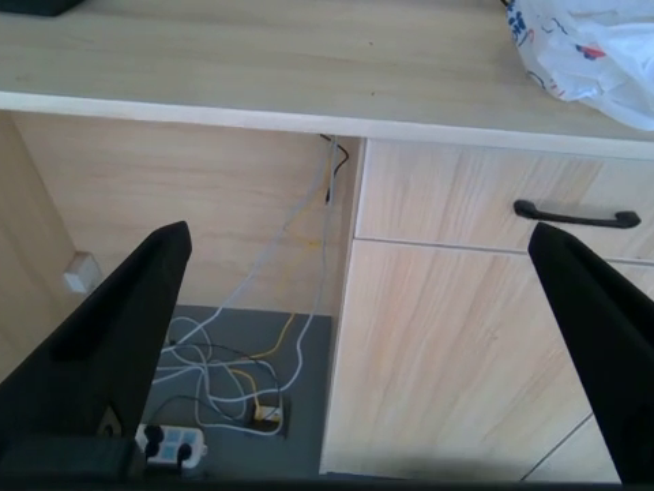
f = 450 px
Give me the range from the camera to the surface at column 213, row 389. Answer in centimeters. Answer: ~118.9 cm
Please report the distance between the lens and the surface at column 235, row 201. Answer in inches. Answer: ~42.5 in
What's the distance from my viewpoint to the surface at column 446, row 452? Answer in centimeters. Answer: ~88.9 cm
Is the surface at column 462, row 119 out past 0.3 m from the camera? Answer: yes
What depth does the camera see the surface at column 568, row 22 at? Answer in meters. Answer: ~0.393 m
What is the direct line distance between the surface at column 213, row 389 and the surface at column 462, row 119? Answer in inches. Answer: ~40.2 in
